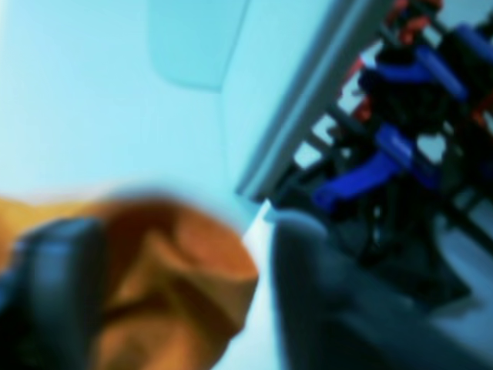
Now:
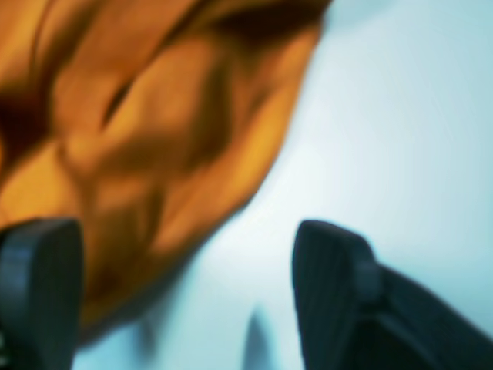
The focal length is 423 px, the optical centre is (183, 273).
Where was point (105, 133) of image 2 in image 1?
hidden
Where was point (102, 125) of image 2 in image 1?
hidden
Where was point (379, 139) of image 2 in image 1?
out of view
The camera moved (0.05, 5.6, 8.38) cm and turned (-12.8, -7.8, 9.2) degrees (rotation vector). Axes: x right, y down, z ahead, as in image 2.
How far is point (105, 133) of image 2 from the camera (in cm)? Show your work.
Same point in image 1: hidden, so can't triangulate
Estimated depth ~ 15.4 cm
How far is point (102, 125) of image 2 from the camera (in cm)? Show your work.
Same point in image 1: hidden, so can't triangulate
Estimated depth ~ 15.6 cm
